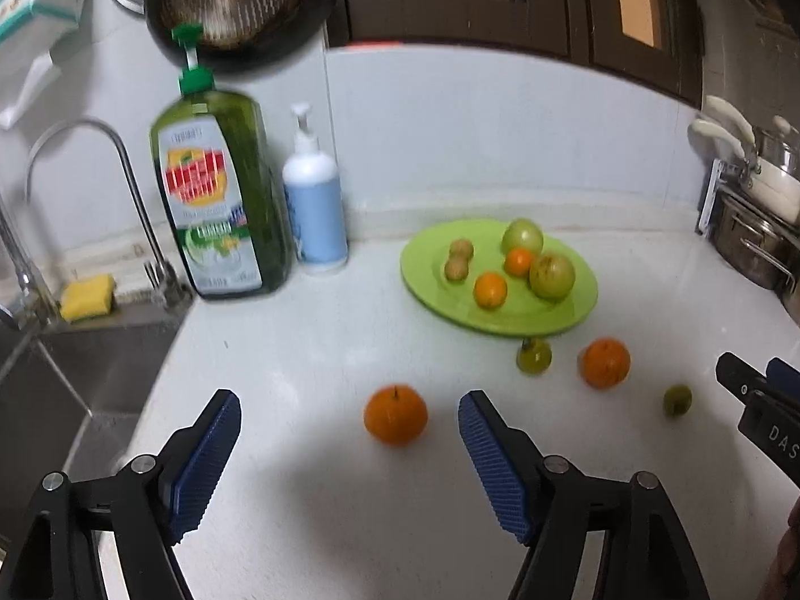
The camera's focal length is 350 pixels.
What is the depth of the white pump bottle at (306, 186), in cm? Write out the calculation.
Actual size ≈ 5.7 cm
Opposite edges: (284, 191), (340, 181)
Size in the image = √((340 − 284)² + (191 − 181)²) = 57 px
Depth = focal length × actual size / size in the image = 350 × 5.7 / 57 = 35.0 cm
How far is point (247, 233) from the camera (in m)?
0.321
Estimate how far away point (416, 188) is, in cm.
42.8
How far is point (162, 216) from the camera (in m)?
0.420
